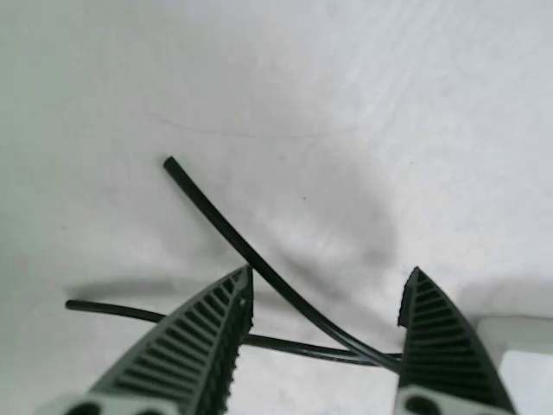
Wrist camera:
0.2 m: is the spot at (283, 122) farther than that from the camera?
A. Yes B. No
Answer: B
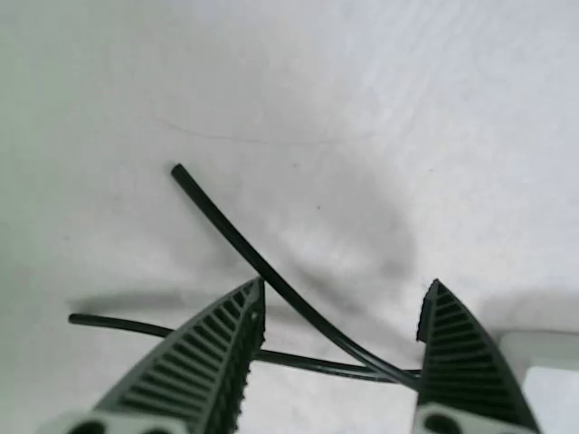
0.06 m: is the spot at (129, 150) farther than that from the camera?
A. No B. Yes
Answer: B
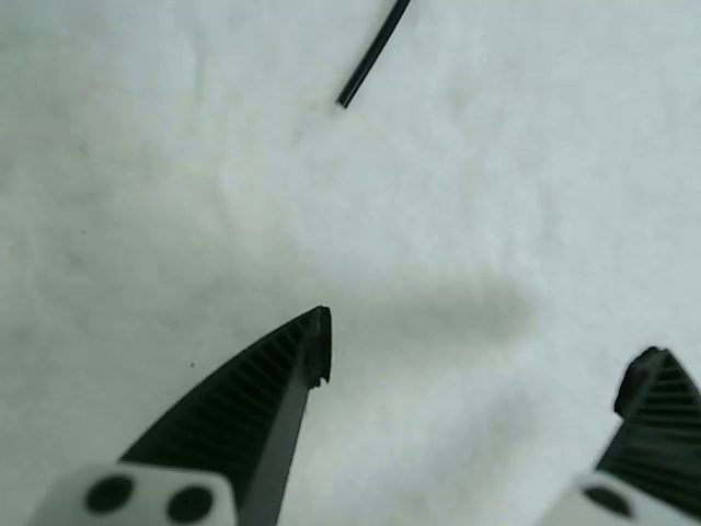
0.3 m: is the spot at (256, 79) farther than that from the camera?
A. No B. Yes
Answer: A
